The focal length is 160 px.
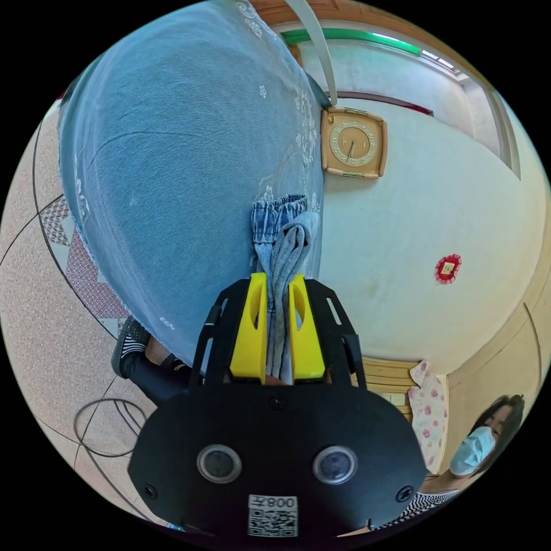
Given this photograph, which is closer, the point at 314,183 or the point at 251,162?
the point at 251,162

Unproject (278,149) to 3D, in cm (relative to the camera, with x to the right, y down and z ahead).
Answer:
(0.2, -29.1, 28.8)

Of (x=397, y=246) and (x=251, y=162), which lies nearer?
(x=251, y=162)

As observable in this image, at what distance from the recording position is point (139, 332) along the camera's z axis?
1.818ft

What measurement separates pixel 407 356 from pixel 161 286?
310.9cm

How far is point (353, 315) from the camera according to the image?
1.806 meters

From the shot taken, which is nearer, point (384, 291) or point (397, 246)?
point (397, 246)

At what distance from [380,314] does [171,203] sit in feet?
6.751

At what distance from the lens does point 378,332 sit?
1.822 m

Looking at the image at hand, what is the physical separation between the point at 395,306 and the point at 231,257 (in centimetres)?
192.4

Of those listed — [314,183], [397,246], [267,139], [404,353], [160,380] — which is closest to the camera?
[267,139]

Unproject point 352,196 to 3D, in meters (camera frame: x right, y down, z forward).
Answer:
(0.570, -0.650, 1.062)

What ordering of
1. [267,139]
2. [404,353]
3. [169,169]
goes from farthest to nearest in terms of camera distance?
1. [404,353]
2. [267,139]
3. [169,169]

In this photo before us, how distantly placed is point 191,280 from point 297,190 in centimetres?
46.0

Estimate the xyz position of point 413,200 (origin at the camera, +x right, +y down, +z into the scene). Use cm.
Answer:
(104.7, -62.3, 88.3)

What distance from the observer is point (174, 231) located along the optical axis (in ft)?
0.413

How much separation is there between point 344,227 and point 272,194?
1.122 meters

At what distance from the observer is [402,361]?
79.34 inches

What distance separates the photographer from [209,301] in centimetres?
19.1

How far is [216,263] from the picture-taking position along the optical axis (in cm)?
18.6

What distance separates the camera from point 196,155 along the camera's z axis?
0.378ft

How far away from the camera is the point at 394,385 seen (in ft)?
5.818

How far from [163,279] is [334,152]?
119.0cm
